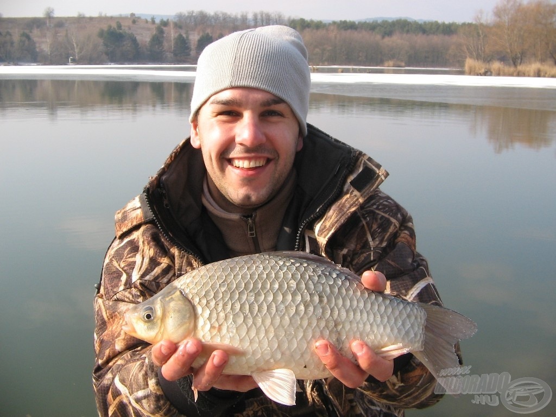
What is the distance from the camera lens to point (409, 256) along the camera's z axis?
1.92 meters

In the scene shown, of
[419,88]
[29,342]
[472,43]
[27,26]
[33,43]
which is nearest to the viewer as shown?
[29,342]

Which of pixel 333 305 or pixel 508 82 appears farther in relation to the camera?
pixel 508 82

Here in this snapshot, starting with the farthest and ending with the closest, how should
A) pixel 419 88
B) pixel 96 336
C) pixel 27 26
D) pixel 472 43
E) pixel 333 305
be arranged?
pixel 27 26, pixel 472 43, pixel 419 88, pixel 96 336, pixel 333 305

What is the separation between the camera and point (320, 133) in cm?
221

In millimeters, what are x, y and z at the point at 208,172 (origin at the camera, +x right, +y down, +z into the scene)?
(-287, -146, 2189)

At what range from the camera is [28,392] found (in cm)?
257

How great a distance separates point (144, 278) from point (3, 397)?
1.24 metres

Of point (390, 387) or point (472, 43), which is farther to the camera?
point (472, 43)

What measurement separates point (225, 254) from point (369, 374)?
72 centimetres

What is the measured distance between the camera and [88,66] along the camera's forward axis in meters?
35.4

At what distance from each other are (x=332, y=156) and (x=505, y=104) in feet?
39.1

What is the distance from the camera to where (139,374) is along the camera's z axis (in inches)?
65.9

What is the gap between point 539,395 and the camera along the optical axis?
8.19 ft

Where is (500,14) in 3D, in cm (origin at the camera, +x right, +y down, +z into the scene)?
(1382, -1206, 3306)

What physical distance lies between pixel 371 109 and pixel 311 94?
11.9 ft

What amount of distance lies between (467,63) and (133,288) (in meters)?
28.9

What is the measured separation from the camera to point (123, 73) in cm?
2523

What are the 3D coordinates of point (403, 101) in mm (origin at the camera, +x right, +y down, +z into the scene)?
(3129, -2656, 13242)

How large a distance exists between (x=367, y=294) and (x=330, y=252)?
440mm

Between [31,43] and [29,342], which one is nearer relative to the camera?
[29,342]

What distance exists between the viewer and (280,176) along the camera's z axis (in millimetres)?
2047

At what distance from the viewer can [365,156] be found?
204cm
